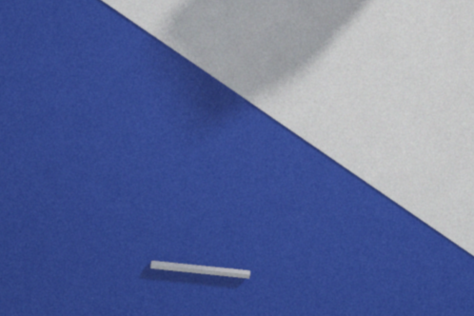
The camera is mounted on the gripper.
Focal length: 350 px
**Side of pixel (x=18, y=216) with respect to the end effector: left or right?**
left

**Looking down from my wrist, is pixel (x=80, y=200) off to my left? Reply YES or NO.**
YES

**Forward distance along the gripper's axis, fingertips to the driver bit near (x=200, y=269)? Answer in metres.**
0.041 m

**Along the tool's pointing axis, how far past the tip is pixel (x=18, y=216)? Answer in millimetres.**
45 mm

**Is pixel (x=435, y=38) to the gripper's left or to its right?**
right

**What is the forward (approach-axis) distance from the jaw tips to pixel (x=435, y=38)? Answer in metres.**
0.040 m

